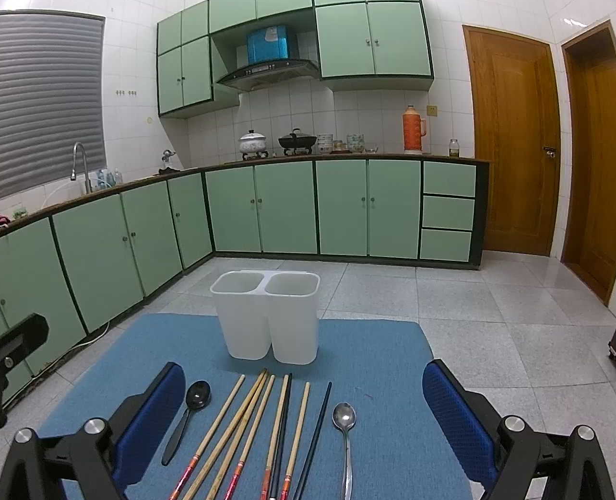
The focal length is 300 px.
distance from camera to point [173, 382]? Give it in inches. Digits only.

3.6

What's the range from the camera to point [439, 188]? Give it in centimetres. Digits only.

181.2

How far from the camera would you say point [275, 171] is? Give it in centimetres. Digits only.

211.8

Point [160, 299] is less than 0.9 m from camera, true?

no

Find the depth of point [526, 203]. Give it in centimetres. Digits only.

209.2

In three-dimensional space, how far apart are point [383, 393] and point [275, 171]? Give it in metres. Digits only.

1.960

